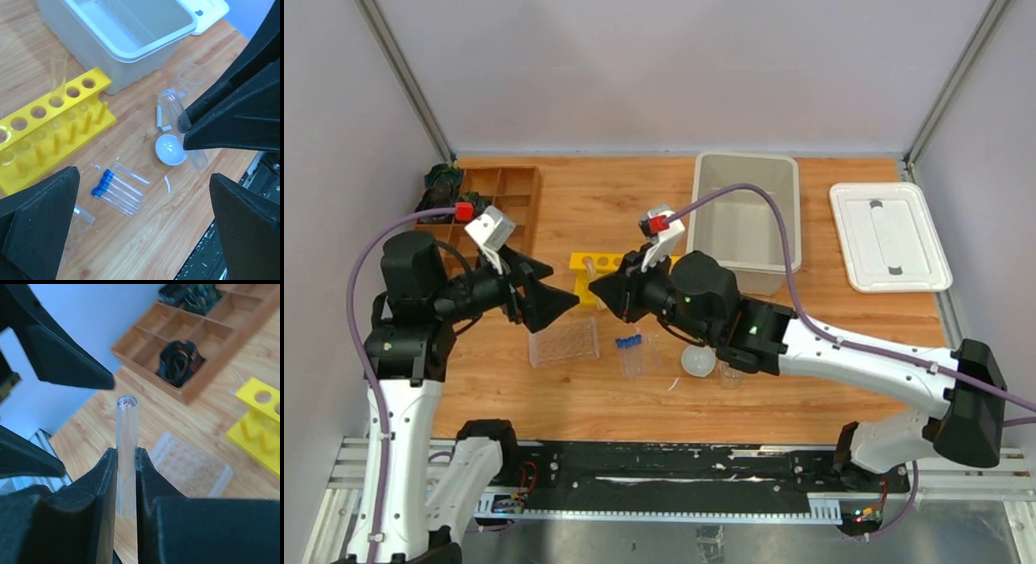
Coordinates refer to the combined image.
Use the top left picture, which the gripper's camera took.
What's the camera's distance to the white bowl at (170,149), in inches? No need to be exact.
=> 20
Test item: indicate whether the white bowl at (170,149) is located left or right of the gripper.
=> right
